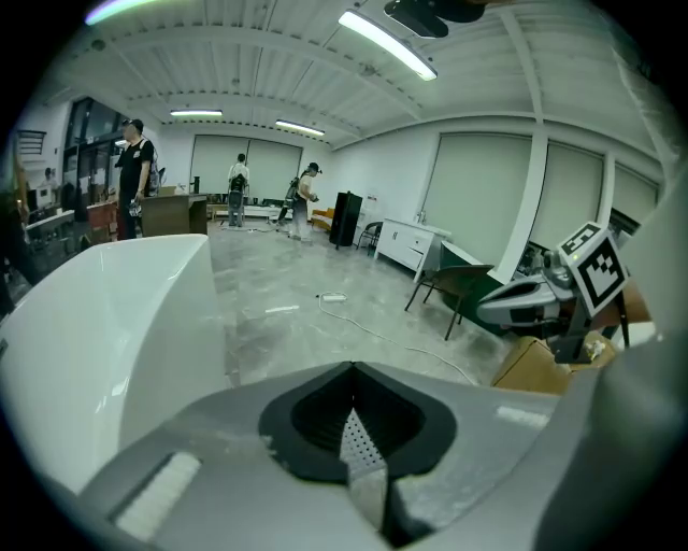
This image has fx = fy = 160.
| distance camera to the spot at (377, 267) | 243 centimeters |
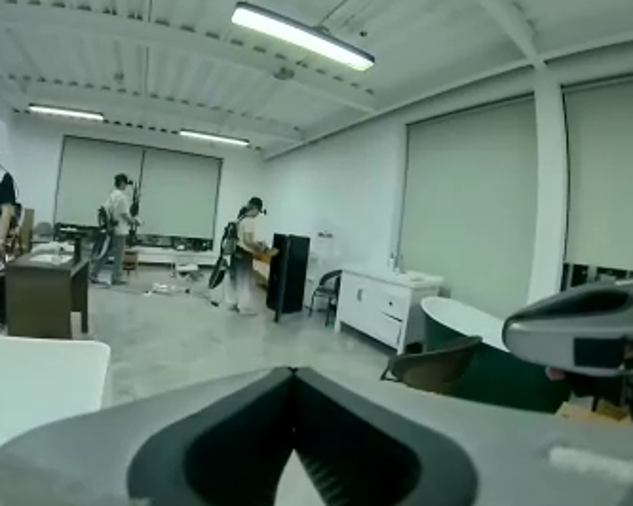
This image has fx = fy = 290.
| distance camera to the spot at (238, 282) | 348 centimeters |
